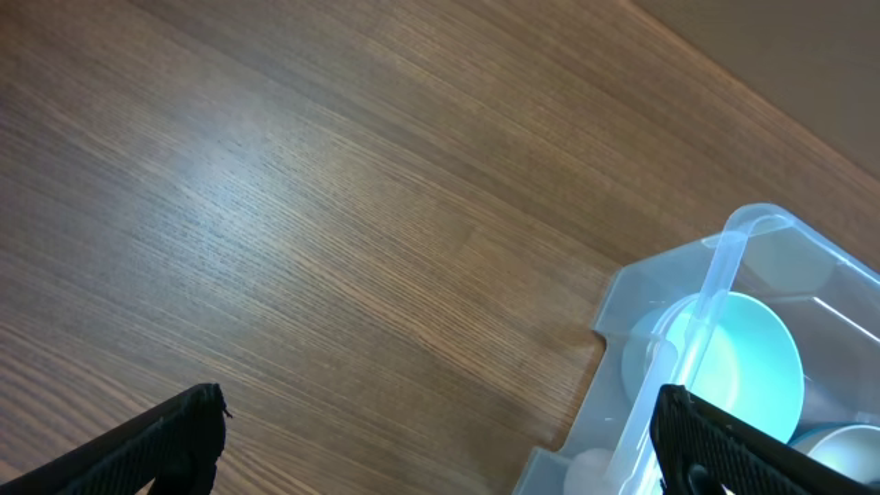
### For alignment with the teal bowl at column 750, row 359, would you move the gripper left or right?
right

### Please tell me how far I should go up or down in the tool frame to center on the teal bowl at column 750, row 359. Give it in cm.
15.8 centimetres down

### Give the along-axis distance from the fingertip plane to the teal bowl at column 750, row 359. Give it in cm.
20.3 centimetres

